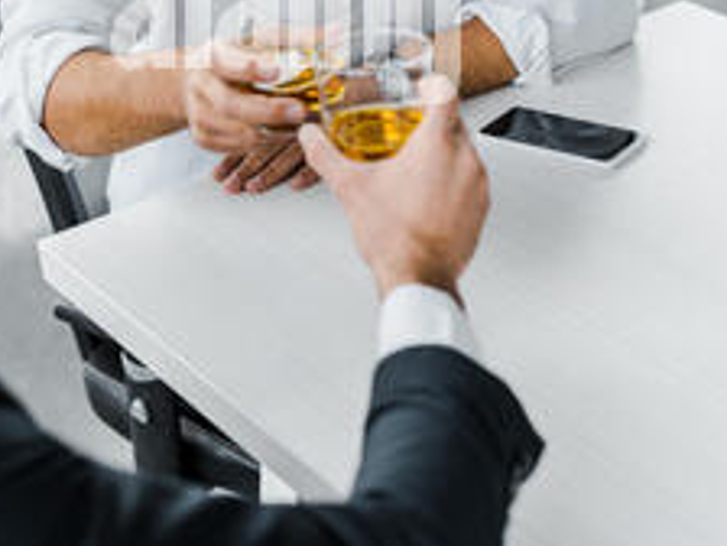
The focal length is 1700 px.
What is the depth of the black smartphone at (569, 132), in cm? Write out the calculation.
Edges: (492, 120), (634, 150)
True size across the line of sight ≈ 12.8 cm
Size in pixels = √((634 - 492)² + (150 - 120)²) = 145 px
Distance = focal length × true size / size in pixels = 1700 × 12.8 / 145 = 150.1 cm
